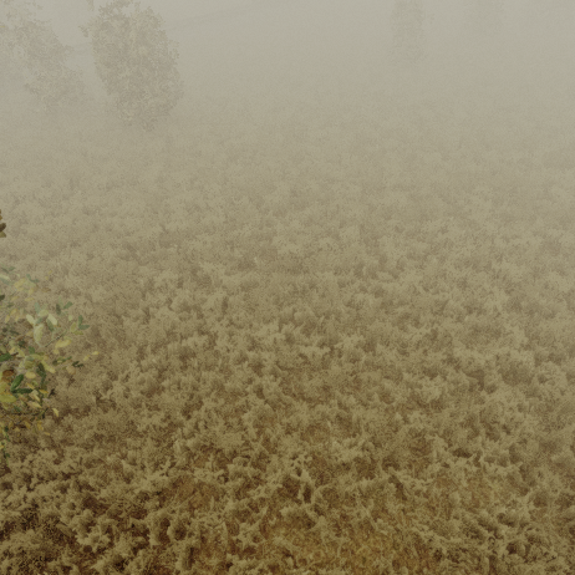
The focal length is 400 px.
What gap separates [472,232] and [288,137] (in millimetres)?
7453

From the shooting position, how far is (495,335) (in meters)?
8.07

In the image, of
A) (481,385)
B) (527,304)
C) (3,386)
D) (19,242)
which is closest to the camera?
(3,386)

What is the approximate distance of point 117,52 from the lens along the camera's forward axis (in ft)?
50.8

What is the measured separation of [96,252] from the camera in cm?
1008

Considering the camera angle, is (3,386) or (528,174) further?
(528,174)

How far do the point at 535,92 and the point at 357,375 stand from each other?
16.9m

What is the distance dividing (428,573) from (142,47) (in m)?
15.9

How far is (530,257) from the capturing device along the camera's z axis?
29.7 feet

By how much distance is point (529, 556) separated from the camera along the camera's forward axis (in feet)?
17.3

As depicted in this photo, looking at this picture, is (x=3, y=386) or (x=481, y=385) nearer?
(x=3, y=386)

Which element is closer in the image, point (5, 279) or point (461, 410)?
point (5, 279)

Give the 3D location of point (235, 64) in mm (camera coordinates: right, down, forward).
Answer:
(-2809, -12037, 22011)

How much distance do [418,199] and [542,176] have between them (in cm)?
374

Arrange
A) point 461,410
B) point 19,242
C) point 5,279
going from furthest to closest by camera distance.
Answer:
point 19,242
point 461,410
point 5,279

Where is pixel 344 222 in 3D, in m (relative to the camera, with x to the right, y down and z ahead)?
(1.55, -1.78, 11.07)

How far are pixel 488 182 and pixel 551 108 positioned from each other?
24.6 ft

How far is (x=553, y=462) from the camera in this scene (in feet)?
20.0

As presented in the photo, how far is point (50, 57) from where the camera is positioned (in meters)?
15.7

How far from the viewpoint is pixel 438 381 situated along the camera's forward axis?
6990mm

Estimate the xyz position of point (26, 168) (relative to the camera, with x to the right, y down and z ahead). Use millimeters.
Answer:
(-8826, -3993, 13549)

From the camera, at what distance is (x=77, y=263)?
32.2ft

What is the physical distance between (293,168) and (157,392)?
27.4 feet
